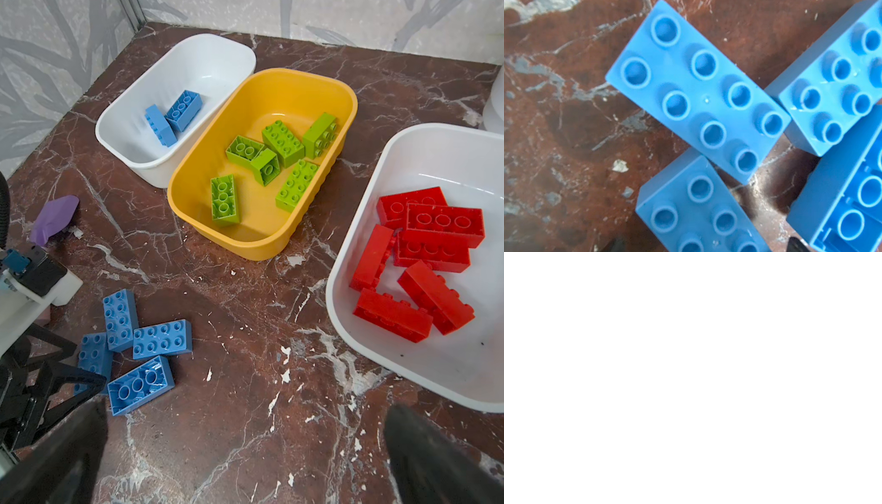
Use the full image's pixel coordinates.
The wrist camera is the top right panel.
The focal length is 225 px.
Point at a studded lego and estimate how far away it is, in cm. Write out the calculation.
Pixel: (697, 91)
Opposite edges: (631, 38), (773, 146)
Size in pixels = √((773 − 631)² + (146 − 38)²) = 178 px
True size ≈ 6.2 cm
Depth = focal length × true size ÷ size in pixels = 225 × 6.2 ÷ 178 = 7.8 cm
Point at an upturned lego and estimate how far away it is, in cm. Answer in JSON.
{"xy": [859, 195], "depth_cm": 9.5}
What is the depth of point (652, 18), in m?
0.074
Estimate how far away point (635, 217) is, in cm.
10.2
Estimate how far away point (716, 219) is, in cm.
8.2
